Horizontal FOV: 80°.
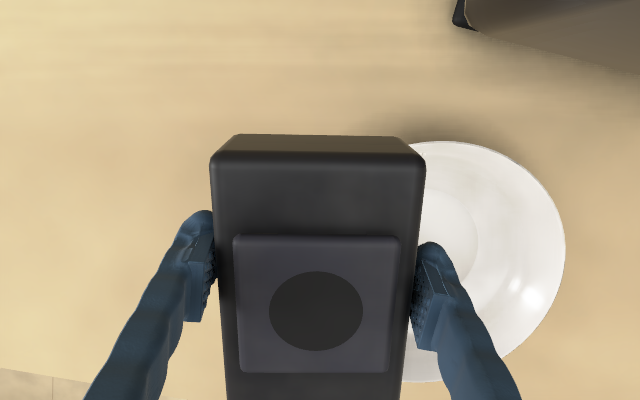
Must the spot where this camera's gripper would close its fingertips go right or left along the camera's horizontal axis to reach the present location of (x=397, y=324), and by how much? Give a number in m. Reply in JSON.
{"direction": "right", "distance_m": 0.034}

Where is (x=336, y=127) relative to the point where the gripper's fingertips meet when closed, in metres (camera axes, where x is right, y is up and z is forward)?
(0.017, 0.093, 0.172)

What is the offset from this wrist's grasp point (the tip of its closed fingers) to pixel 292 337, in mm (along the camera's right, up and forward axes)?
(-9, -26, -24)

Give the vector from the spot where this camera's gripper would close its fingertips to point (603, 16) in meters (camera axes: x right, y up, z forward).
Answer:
(0.141, 0.117, 0.014)

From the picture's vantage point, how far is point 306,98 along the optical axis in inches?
13.34

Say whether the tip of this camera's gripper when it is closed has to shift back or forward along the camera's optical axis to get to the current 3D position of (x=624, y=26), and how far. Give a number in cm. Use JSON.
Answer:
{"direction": "forward", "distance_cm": 2.2}

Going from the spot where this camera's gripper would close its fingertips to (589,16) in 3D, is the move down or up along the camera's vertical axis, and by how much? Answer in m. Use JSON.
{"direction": "up", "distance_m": 0.120}

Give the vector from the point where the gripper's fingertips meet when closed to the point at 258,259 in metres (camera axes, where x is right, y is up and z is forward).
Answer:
(-0.020, 0.006, -0.036)

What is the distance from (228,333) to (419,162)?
102 mm

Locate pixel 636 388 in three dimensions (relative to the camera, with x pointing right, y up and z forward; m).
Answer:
(0.361, -0.215, 0.438)

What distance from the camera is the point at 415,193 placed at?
0.140 meters

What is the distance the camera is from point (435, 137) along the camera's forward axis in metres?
0.350

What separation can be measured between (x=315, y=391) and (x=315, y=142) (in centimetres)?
10.8

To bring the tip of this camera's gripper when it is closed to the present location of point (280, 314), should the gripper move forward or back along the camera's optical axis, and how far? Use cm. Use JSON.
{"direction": "back", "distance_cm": 2.8}

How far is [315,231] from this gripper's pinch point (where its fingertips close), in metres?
0.035

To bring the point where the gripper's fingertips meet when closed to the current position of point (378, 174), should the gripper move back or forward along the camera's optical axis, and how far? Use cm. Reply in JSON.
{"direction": "back", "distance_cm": 3.8}

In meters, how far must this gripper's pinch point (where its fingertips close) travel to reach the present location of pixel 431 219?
0.221

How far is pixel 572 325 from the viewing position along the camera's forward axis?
41.2 centimetres

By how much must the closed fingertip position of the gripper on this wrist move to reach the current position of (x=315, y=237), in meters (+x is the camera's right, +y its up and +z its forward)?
(0.000, 0.014, -0.036)

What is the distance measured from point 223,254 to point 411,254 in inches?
2.83
